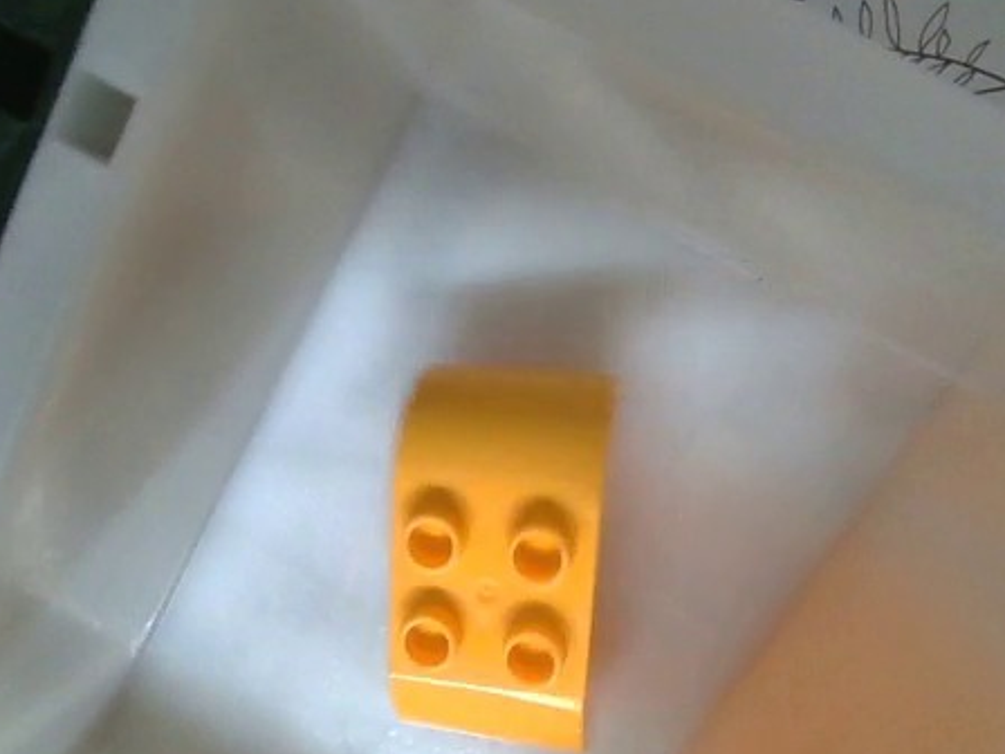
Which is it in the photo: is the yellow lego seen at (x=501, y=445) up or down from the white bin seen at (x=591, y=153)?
down
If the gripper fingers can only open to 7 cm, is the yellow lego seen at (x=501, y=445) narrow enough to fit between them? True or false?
true
